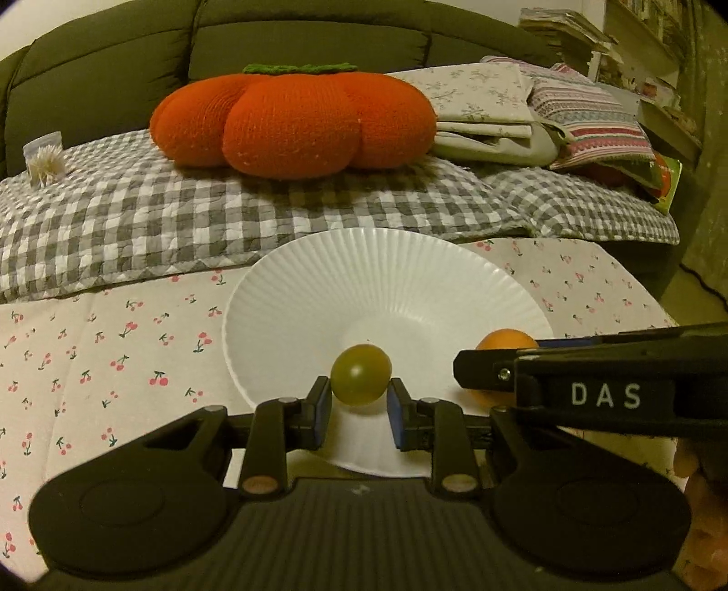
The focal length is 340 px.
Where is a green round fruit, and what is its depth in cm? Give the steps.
Location: (362, 370)
Edge pixels: (330, 375), (391, 375)
Span in pixels = 391 - 330 = 61 px
Actual span ~ 2.8 cm
Distance from the camera = focal length * actual span / span in pixels = 340 * 2.8 / 61 = 15.6 cm
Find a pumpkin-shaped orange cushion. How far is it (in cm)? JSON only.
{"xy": [289, 126], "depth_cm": 26.0}
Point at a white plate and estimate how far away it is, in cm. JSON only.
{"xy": [423, 298], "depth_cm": 26.4}
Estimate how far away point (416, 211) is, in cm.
34.3
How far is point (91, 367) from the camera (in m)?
0.192
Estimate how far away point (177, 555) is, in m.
0.037
